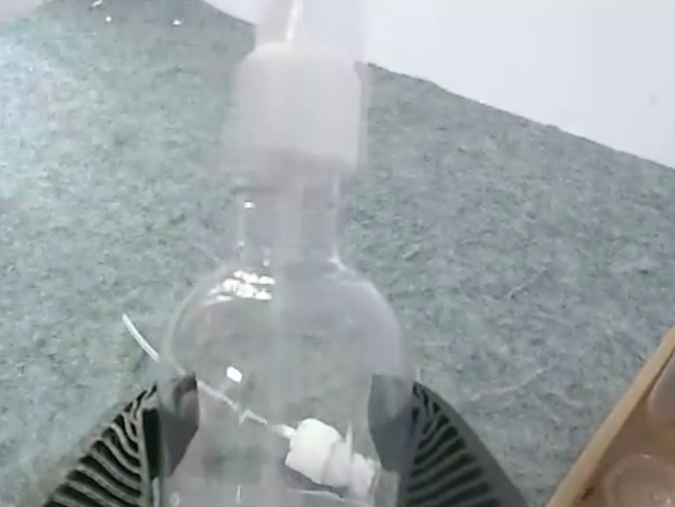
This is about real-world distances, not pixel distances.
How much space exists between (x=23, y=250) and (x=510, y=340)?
282 mm

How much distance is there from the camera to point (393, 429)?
11.4 cm

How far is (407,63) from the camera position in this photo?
23.18 inches

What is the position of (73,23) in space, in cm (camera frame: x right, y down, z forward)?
(-24.4, -21.3, 58.3)

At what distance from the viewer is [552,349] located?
0.34 metres

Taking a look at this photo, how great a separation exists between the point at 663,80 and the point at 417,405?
457 millimetres

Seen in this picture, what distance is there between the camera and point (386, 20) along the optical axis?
57.4 centimetres

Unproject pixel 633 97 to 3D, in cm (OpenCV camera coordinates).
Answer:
(22.8, -12.0, 50.1)

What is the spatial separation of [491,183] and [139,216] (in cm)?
24.2

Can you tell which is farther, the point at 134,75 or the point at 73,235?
the point at 134,75

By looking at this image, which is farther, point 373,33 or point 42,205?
point 373,33

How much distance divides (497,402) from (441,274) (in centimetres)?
9.2

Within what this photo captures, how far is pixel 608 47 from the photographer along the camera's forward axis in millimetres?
489

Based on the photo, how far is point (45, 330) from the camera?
1.056ft

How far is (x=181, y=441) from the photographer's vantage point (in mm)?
111

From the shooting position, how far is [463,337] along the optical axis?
34.8 centimetres
